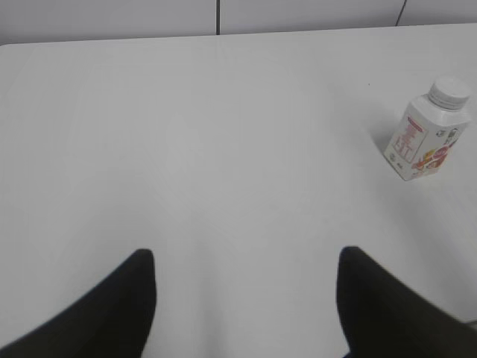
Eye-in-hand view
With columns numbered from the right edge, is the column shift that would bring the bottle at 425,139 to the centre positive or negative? Positive
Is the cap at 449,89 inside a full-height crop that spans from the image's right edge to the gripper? Yes
